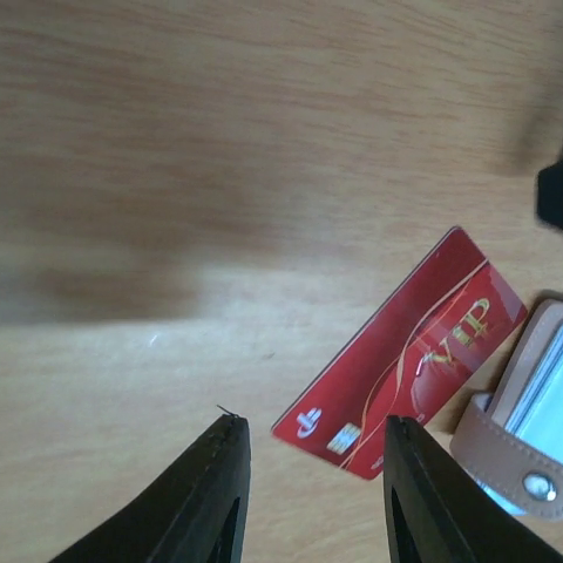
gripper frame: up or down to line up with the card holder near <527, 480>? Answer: It's down in the gripper's frame.
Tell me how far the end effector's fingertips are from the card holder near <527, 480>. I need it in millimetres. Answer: Distance is 95 millimetres.
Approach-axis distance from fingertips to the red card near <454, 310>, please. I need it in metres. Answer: About 0.060 metres.
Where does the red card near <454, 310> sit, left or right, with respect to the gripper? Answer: right
